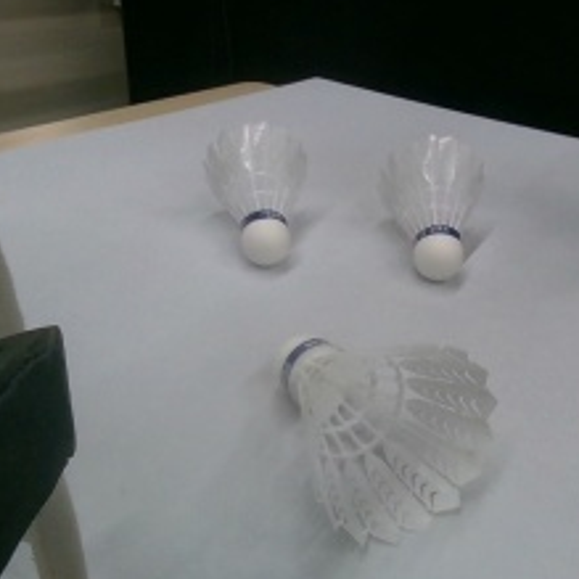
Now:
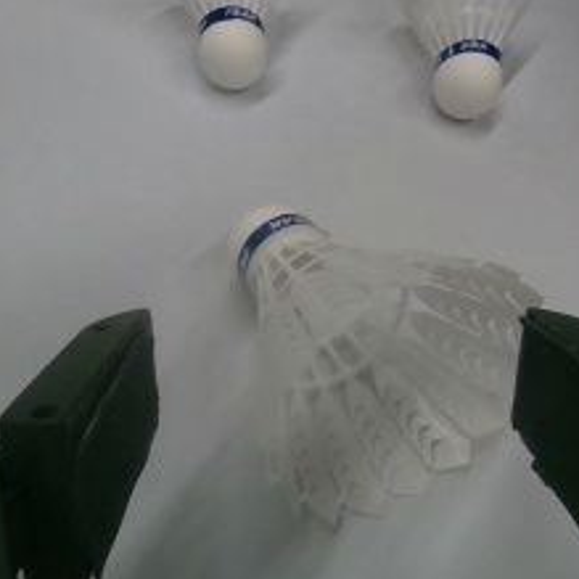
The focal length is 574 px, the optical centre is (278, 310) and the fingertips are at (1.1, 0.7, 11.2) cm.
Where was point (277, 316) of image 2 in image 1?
[313, 404]
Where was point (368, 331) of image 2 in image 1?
[378, 418]
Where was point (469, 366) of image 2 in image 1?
[450, 434]
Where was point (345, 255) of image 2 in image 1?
[357, 360]
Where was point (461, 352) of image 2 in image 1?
[444, 425]
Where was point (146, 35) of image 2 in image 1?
[199, 231]
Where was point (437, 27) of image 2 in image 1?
[412, 218]
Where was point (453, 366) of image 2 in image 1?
[439, 435]
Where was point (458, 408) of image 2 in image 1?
[446, 466]
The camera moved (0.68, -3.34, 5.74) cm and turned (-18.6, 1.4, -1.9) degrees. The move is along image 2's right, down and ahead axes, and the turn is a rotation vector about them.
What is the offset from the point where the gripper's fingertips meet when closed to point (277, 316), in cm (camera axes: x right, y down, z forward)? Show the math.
Match in image 1: (313, 404)
Lens distortion: small
With the camera's turn undone = (313, 404) rotated by (18.6, -1.4, 1.9) degrees = (299, 217)
Disparity in y = 217 - 316 = -99 px
Pixels from centre = 217 - 310 = -93 px
Depth = (focal length * move down - pixels from centre * move ahead) / disparity = (574 * (-3.34) - (-93) * 5.74) / (-99) = (-1917.16 - (-533.82)) / (-99) = -1383.34 / (-99) = 14.0 cm
Right of the camera = (x - centre x) * depth / focal length = (277 - 278) * 14.0 / 574 = 0.0 cm
Down from the camera = (y - centre y) * depth / focal length = (316 - 310) * 14.0 / 574 = 0.1 cm
Offset = (right, down, depth) - fingertips = (0.0, 0.1, 14.0) - (1.1, 0.7, 11.2) = (-1.1, -0.6, 2.8) cm
Would closing now pinch that exact spot? no
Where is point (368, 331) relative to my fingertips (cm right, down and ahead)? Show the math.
Match in image 1: (378, 418)
Lens distortion: small
With the camera's turn undone = (378, 418) rotated by (18.6, -1.4, 1.9) degrees = (362, 233)
Disparity in y = 233 - 331 = -98 px
Pixels from centre = 233 - 310 = -77 px
Depth = (focal length * move down - pixels from centre * move ahead) / disparity = (574 * (-3.34) - (-77) * 5.74) / (-98) = (-1917.16 - (-441.98)) / (-98) = -1475.18 / (-98) = 15.1 cm
Right of the camera = (x - centre x) * depth / focal length = (368 - 278) * 15.1 / 574 = 2.4 cm
Down from the camera = (y - centre y) * depth / focal length = (331 - 310) * 15.1 / 574 = 0.6 cm
Offset = (right, down, depth) - fingertips = (2.4, 0.6, 15.1) - (1.1, 0.7, 11.2) = (1.3, -0.1, 3.9) cm
Would closing now pinch that exact spot? no
